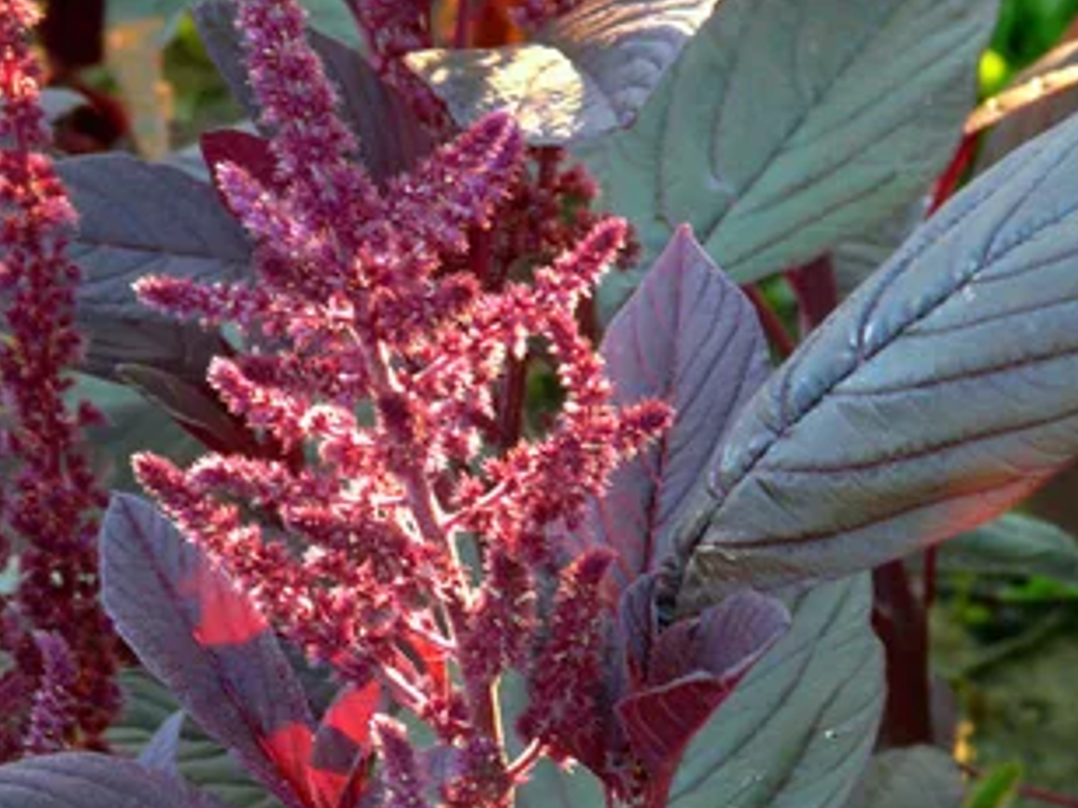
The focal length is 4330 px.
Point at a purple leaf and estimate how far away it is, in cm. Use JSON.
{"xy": [694, 383], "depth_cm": 105.4}
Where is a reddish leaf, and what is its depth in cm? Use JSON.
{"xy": [208, 648], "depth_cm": 102.6}
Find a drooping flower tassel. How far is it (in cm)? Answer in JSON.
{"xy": [26, 278], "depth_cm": 107.7}
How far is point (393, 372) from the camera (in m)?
0.947
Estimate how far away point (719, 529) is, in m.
0.989
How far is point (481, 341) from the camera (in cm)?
93.6
